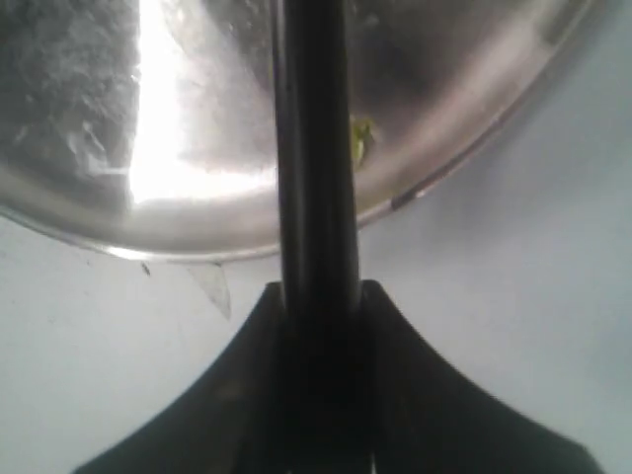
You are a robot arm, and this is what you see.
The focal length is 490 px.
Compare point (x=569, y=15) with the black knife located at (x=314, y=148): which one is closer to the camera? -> the black knife located at (x=314, y=148)
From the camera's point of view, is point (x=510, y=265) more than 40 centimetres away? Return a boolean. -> false
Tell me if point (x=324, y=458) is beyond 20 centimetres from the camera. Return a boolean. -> false
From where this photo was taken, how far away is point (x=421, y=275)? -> 17.3 centimetres
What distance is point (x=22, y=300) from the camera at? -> 21.1 centimetres
